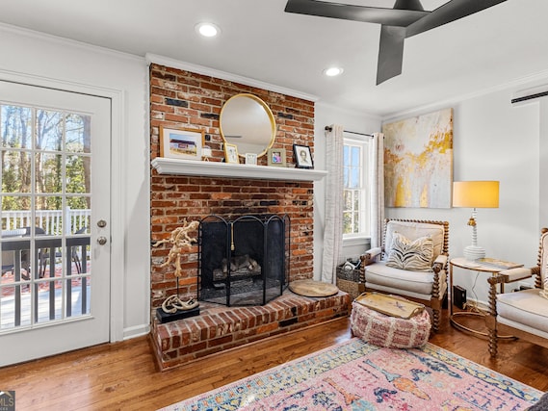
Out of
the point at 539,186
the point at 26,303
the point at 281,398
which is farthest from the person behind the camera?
the point at 539,186

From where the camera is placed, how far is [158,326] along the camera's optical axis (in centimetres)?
218

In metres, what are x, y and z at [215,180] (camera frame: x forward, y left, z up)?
(2.80, 0.59, 0.25)

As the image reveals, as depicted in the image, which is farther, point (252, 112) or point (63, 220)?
point (252, 112)

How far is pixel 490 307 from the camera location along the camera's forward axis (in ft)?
7.69

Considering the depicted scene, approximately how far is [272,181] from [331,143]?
1.01m

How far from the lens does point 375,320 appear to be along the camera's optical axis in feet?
7.78

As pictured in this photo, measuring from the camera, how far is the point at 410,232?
339 centimetres

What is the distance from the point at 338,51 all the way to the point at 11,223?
2888 mm

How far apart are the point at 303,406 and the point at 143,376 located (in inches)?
43.4

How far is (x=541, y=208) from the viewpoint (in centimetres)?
286

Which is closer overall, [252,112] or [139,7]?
[139,7]

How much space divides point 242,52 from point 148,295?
90.0 inches

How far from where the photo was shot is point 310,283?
324 centimetres

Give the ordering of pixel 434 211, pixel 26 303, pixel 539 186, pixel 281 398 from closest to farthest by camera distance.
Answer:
pixel 281 398, pixel 26 303, pixel 539 186, pixel 434 211

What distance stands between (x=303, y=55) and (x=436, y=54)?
1130mm

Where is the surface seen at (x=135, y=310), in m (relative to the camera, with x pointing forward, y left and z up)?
(2.46, 1.23, -0.93)

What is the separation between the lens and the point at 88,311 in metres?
2.29

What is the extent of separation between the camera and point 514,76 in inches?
115

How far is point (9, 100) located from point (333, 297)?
321 centimetres

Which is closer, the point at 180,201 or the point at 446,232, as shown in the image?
the point at 180,201

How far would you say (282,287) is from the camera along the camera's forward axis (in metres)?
3.00

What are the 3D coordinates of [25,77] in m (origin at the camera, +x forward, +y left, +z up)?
(2.03, 1.85, 0.95)
